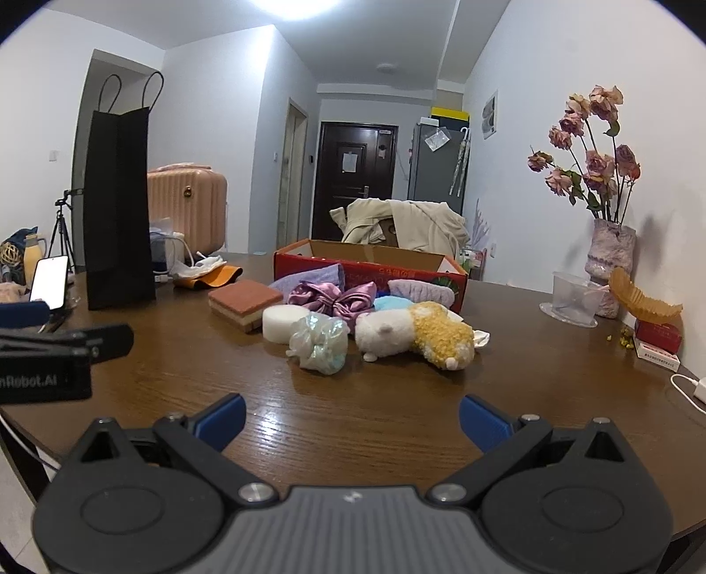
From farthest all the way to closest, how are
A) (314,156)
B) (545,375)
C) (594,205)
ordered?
(314,156) → (594,205) → (545,375)

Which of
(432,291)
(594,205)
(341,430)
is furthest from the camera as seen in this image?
(594,205)

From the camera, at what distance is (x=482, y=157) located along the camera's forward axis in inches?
89.80

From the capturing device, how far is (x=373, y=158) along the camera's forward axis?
4.469 meters

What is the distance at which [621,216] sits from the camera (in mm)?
587

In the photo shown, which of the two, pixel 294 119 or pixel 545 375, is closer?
pixel 545 375

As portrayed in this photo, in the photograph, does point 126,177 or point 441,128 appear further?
point 441,128

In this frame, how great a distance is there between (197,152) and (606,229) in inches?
128.77

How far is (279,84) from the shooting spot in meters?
2.699

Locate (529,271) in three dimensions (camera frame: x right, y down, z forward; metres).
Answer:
(0.812, -0.222, 1.362)

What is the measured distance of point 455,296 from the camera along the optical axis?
524mm

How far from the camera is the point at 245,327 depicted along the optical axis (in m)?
0.393

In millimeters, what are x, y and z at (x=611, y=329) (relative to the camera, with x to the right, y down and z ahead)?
(566, 22, 561)

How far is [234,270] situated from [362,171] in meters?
4.499

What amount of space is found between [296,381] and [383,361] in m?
0.103

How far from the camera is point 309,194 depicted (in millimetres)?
4586

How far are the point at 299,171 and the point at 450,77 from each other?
2296 mm

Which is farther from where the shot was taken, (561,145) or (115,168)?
(561,145)

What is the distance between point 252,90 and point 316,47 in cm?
111.0

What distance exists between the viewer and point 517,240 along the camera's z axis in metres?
1.529

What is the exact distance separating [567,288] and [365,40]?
346.7 cm

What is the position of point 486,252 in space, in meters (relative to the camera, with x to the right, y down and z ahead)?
(0.899, -0.456, 2.090)

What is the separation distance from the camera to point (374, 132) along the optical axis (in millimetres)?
4316
